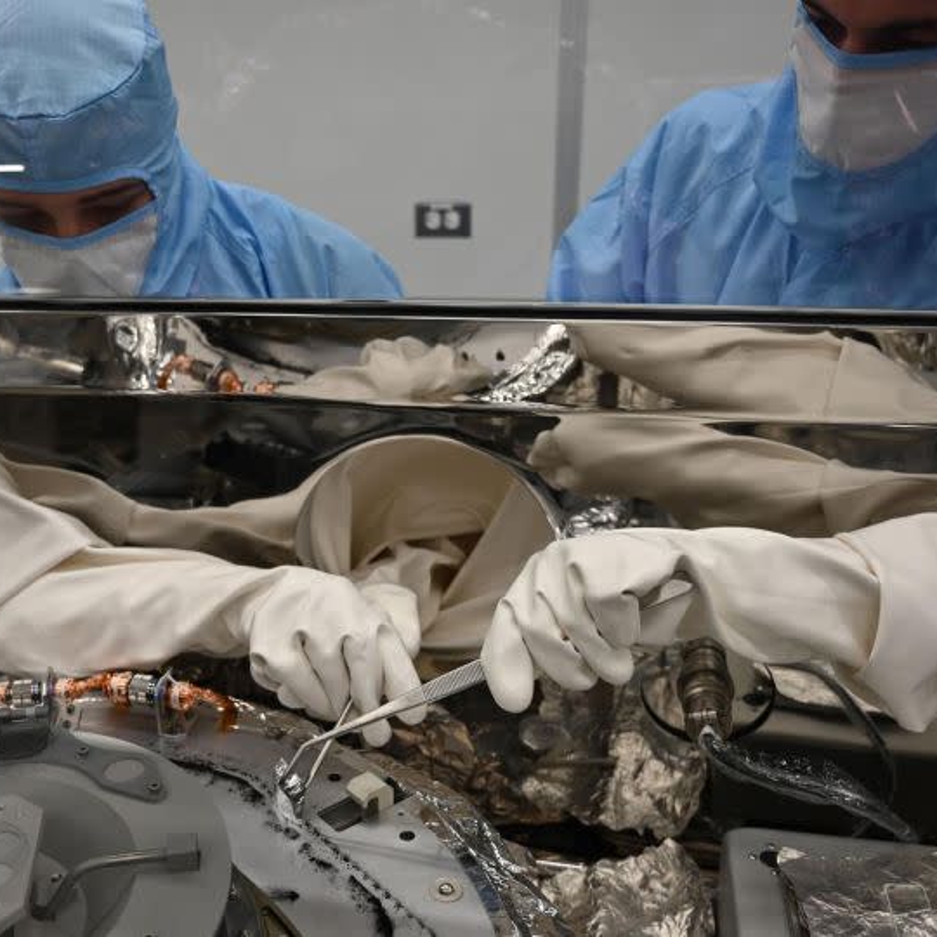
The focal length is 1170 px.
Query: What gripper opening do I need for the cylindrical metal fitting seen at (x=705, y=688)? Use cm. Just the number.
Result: 4.3
